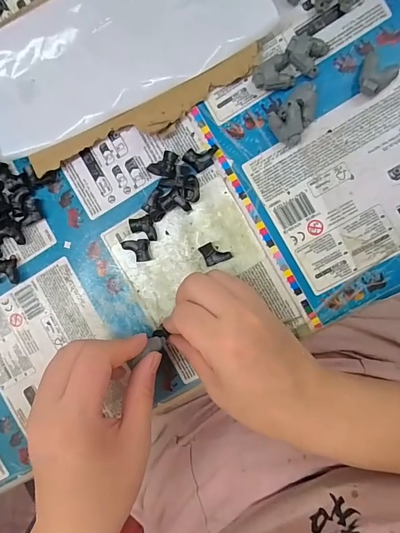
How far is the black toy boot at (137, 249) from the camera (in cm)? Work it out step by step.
Endpoints: (120, 244), (150, 244)
Actual size ~ 2.2 cm
Size in pixels = 150 - 120 = 30 px
Focal length ~ 350 px
Distance = focal length * actual size / size in pixels = 350 * 2.2 / 30 = 25.7 cm
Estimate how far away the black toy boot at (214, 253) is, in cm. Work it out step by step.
Endpoints: (206, 265), (231, 252)
Actual size ~ 2.1 cm
Size in pixels = sqrt((231 - 206)**2 + (265 - 252)**2) = 28 px
Distance = focal length * actual size / size in pixels = 350 * 2.1 / 28 = 26.2 cm
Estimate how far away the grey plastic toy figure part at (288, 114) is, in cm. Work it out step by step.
Endpoints: (269, 127), (316, 92)
Actual size ~ 4.0 cm
Size in pixels = sqrt((316 - 269)**2 + (127 - 92)**2) = 59 px
Distance = focal length * actual size / size in pixels = 350 * 4.0 / 59 = 23.7 cm
